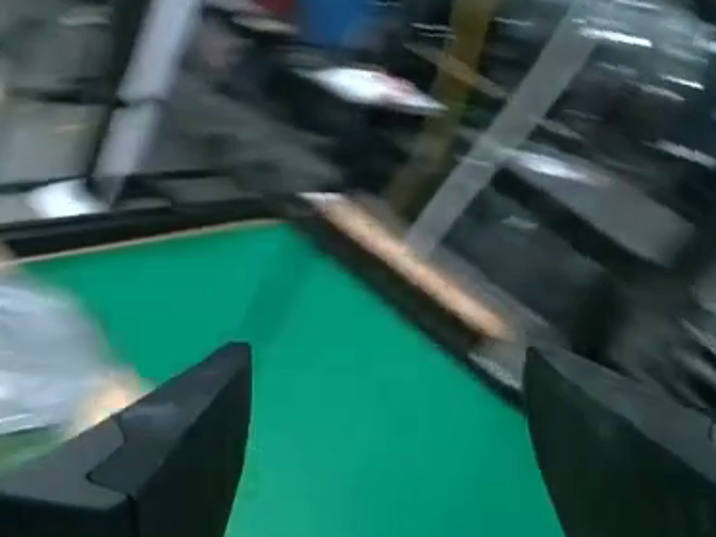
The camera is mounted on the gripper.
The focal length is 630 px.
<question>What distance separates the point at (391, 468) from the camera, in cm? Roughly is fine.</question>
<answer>Somewhere near 45 centimetres.</answer>
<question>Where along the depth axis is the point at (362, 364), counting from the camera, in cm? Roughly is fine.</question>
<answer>Close to 54 centimetres.</answer>
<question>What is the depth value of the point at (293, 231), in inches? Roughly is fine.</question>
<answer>Roughly 27 inches from the viewpoint.</answer>
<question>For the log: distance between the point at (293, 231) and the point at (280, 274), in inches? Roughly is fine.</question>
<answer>4 inches or so.</answer>
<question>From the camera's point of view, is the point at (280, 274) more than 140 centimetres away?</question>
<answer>no</answer>
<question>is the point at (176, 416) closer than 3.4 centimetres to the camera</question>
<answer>no</answer>
